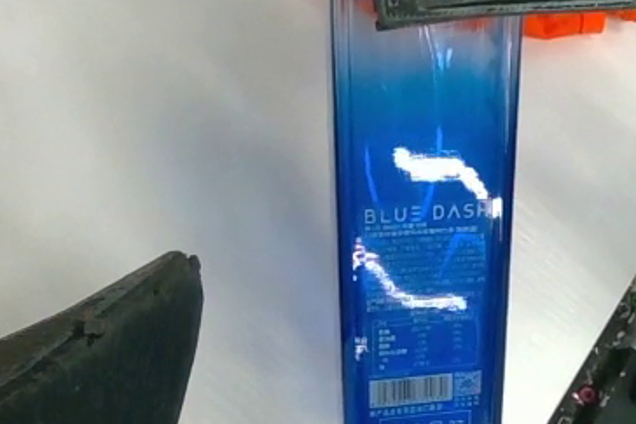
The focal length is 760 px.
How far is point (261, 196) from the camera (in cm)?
40.5
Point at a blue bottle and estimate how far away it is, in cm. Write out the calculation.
Position in the image: (423, 79)
Endpoints: (335, 143), (513, 150)
Size in pixels = sqrt((513 - 335)^2 + (150 - 143)^2) = 178 px
True size: about 5.8 cm
Depth = focal length * true size / size in pixels = 760 * 5.8 / 178 = 24.8 cm
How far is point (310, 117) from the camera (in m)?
0.423
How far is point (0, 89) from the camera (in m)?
0.385
